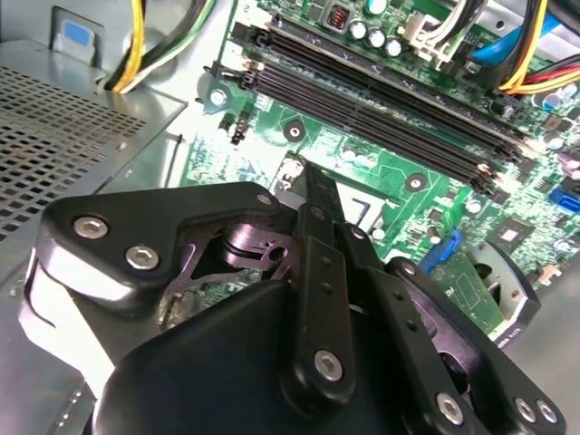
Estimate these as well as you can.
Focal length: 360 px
What distance separates point (486, 280) from the camera?
18.4 centimeters
Would you say point (420, 159) or point (315, 181) is farther from the camera?
point (420, 159)
Say which is more distant from the camera: point (18, 146) or point (63, 117).
point (63, 117)
For this image, determine the depth of point (366, 96).
17.8 centimeters
